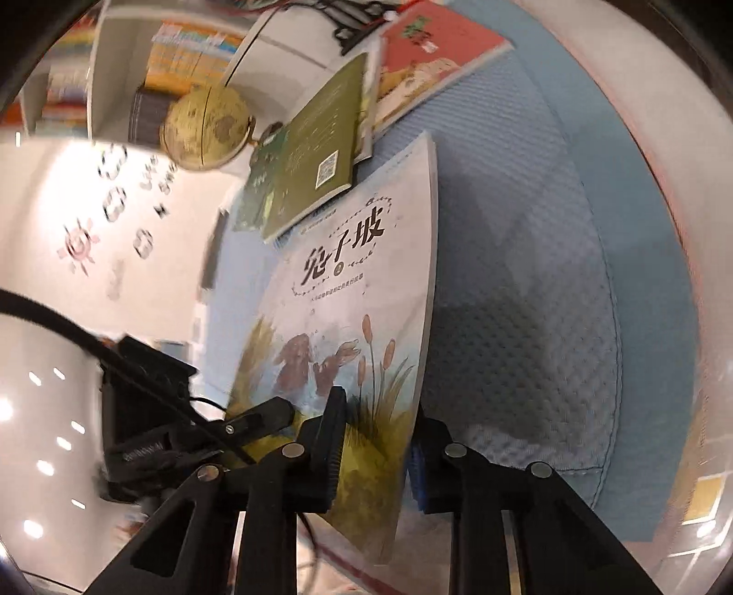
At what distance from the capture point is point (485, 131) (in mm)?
131

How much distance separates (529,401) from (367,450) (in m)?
0.073

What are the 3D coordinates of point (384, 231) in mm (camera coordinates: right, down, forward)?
(8, -50, 151)

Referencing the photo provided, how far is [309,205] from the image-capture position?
24.4cm

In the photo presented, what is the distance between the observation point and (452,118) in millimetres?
149

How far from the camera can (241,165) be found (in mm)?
718

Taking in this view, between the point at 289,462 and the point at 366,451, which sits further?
the point at 366,451

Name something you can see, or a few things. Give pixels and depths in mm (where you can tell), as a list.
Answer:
- picture book (348,293)
- olive-green book (316,151): 254 mm

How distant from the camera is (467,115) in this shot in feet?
0.462

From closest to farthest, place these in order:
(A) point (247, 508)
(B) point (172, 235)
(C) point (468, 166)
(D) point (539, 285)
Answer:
1. (A) point (247, 508)
2. (D) point (539, 285)
3. (C) point (468, 166)
4. (B) point (172, 235)

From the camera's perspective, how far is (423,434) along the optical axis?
3.52 inches

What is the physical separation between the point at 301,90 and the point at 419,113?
50.4cm

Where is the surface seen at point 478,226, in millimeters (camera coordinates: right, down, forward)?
(56, -50, 132)

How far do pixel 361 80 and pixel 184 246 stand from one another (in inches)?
73.75

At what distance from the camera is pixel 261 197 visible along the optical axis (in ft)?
1.343

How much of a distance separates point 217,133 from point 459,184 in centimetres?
53.2

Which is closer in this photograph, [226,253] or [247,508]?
[247,508]

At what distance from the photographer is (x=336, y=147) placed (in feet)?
0.732
